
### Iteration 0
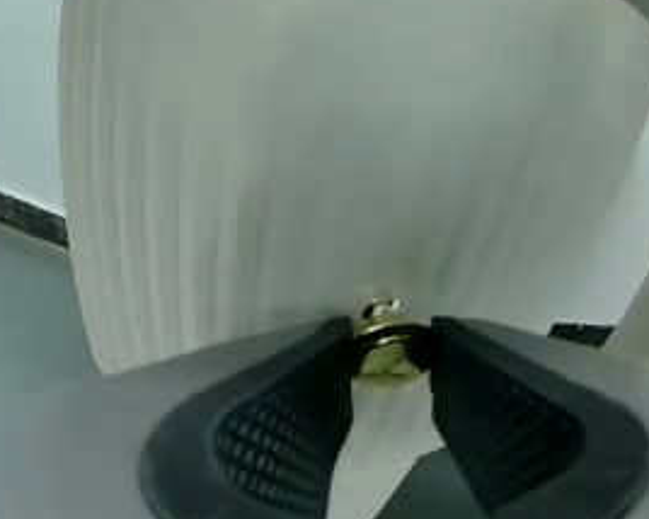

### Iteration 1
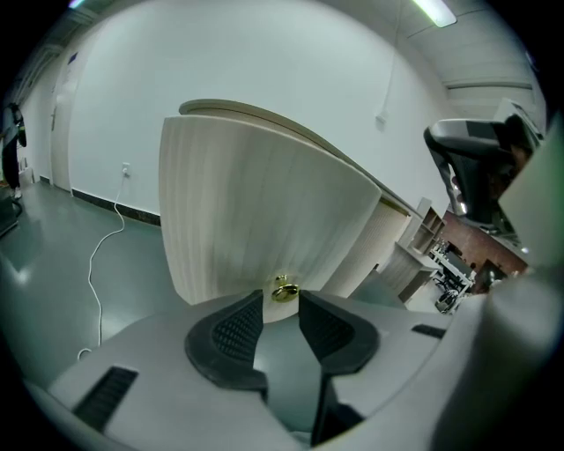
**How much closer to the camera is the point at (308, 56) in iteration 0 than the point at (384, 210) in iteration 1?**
46.6 cm

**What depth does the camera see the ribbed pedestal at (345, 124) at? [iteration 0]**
about 9.6 cm

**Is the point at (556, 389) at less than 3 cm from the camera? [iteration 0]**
no

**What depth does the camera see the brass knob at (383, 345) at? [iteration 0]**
about 11.5 cm

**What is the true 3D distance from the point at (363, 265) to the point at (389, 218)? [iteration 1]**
about 28.7 cm

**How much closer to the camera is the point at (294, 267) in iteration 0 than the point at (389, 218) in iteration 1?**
44.2 cm

